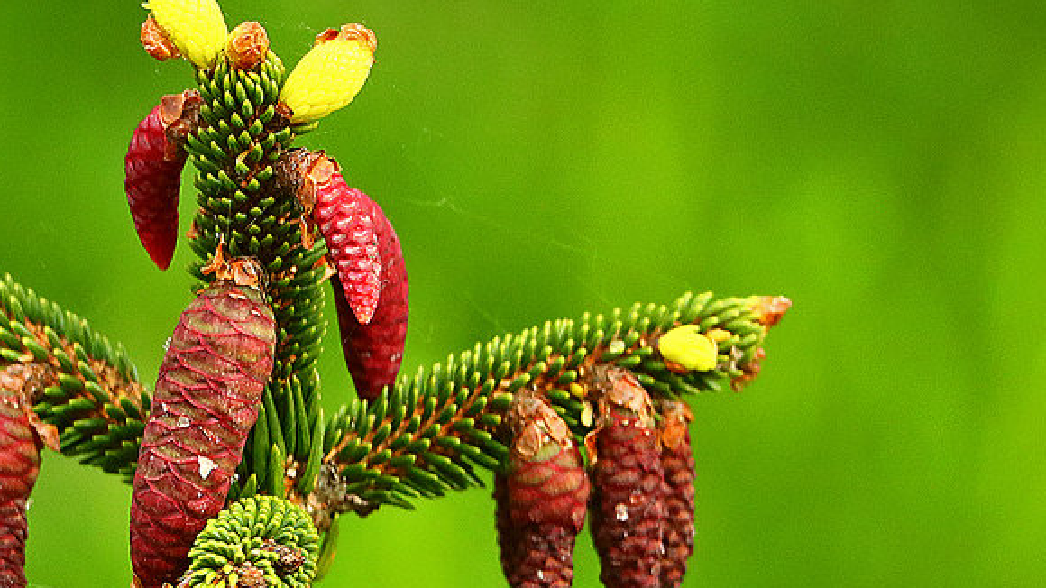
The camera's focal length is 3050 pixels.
Prompt: What is the true 3D distance from the young spruce cone at x=197, y=424 to the spruce branch at x=547, y=365?
(A) 56 millimetres
(B) 82 millimetres
(C) 121 millimetres
Response: A

Prompt: What is the true 3D distance from the point at x=601, y=430 to the point at x=724, y=358?
(A) 20 millimetres
(B) 34 millimetres
Response: A

Prompt: What is the true 3D distance from the point at x=538, y=352 to the point at x=523, y=529?
(A) 25 millimetres
(B) 156 millimetres
(C) 85 millimetres
(D) 46 millimetres
Response: A

Prompt: Tell me the distance from the camera to the spruce branch at x=547, y=365.
(A) 348 millimetres
(B) 495 millimetres
(C) 244 millimetres
Response: A

Prompt: what depth is the young spruce cone at x=197, y=424 at
(A) 194 millimetres
(B) 305 millimetres
Response: B

Prompt: Give me the range from the camera to the point at x=601, y=430.
(A) 77 millimetres
(B) 162 millimetres
(C) 340 millimetres
Response: C

Prompt: In this picture, how far from the camera is the point at x=523, y=529?
(A) 611 millimetres
(B) 183 millimetres
(C) 334 millimetres
Response: C

